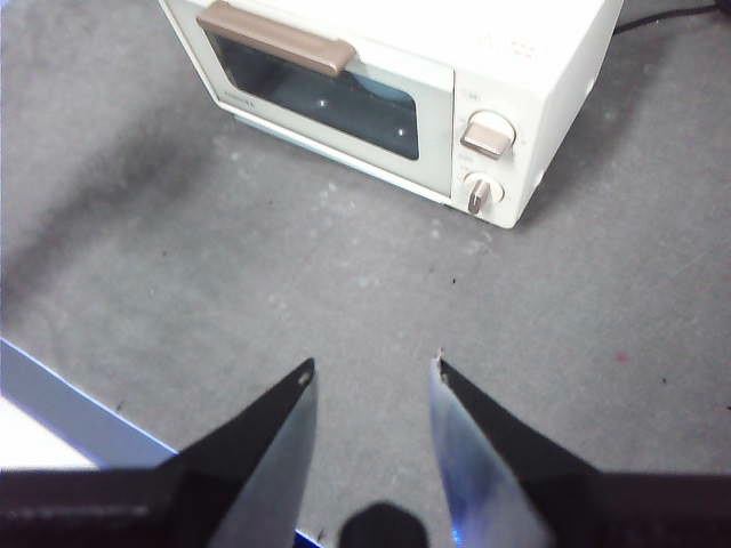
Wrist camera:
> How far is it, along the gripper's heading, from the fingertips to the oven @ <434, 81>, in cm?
27.3
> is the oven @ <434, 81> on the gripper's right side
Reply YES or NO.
YES
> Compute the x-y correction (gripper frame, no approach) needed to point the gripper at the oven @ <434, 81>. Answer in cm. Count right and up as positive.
4.3, 6.6
